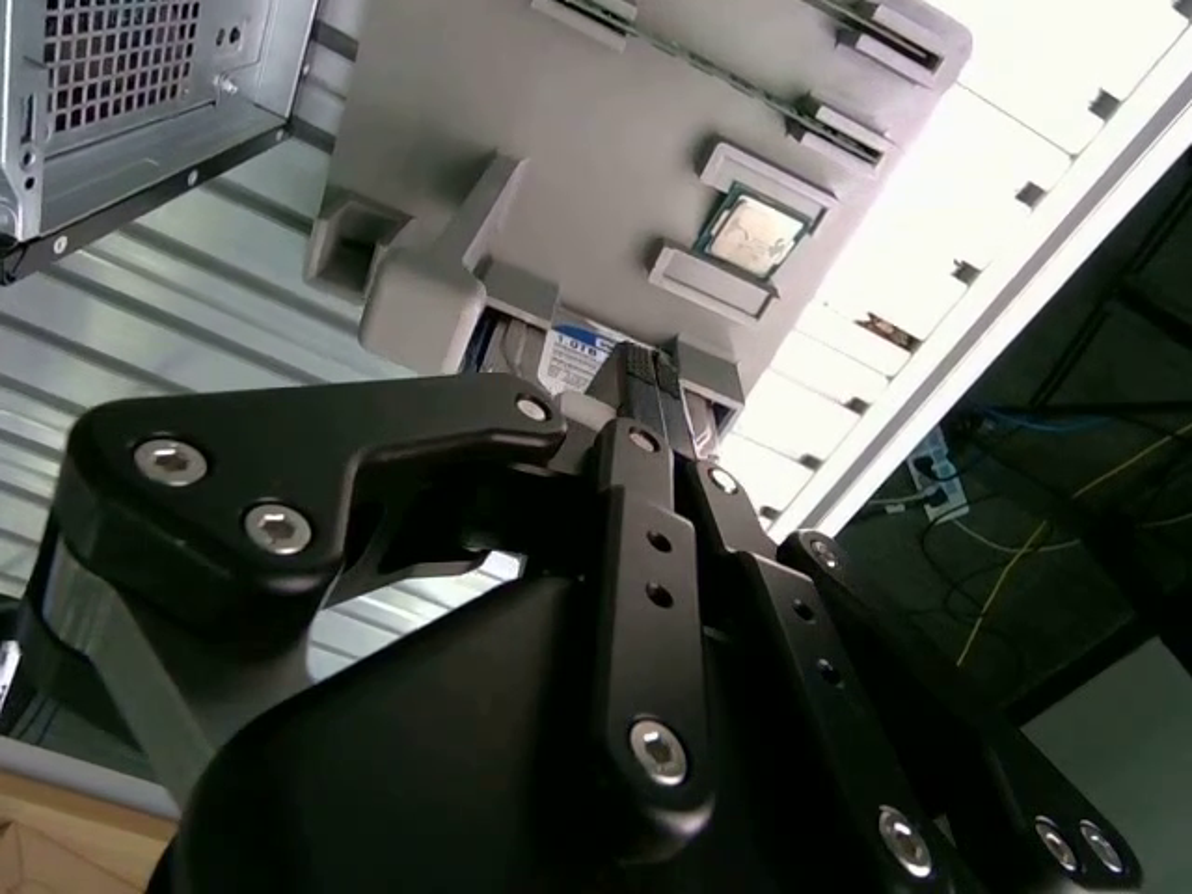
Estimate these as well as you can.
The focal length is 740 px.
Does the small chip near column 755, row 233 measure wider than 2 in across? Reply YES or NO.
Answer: NO
